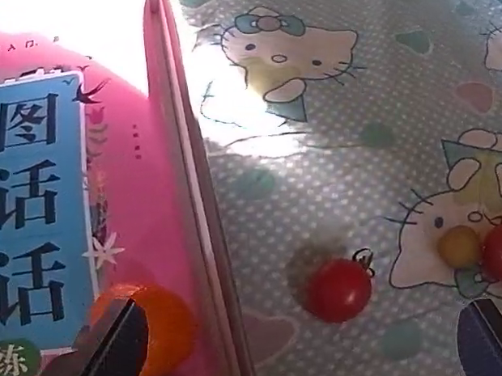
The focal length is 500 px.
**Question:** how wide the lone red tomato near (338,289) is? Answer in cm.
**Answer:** 3.4 centimetres

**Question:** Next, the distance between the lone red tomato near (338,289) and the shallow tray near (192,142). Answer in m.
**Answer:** 0.098 metres

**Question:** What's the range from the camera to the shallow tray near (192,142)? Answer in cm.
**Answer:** 23.6 centimetres

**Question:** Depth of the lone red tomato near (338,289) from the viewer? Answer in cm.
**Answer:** 22.3 centimetres

